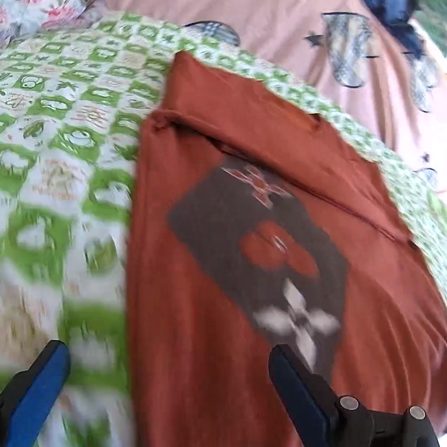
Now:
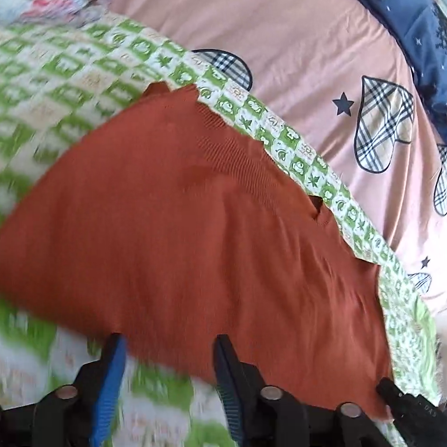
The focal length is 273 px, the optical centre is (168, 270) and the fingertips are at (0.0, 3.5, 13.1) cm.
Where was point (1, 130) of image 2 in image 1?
[98, 93]
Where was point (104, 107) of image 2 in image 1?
[150, 75]
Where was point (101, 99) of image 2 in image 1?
[145, 70]
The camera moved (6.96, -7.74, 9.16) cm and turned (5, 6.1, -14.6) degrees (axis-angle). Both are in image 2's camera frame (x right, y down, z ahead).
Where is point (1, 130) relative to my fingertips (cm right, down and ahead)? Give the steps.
In image 1: (98, 93)
Lens distortion: too large to triangulate
Depth by eye ≈ 15.3 cm
Right of the camera ≈ -12.3 cm
Down from the camera ≈ -10.3 cm
Offset = (right, down, depth) − fingertips = (-12.3, -10.3, 15.3) − (0.0, 3.5, 13.1) = (-12.3, -13.8, 2.2) cm
Between the fingers? no
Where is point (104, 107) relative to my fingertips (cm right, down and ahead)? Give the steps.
In image 1: (150, 75)
Lens distortion: too large to triangulate
Depth by eye ≈ 22.9 cm
Right of the camera ≈ -6.3 cm
Down from the camera ≈ -16.1 cm
Offset = (right, down, depth) − fingertips = (-6.3, -16.1, 22.9) − (0.0, 3.5, 13.1) = (-6.3, -19.6, 9.8) cm
Between the fingers? no
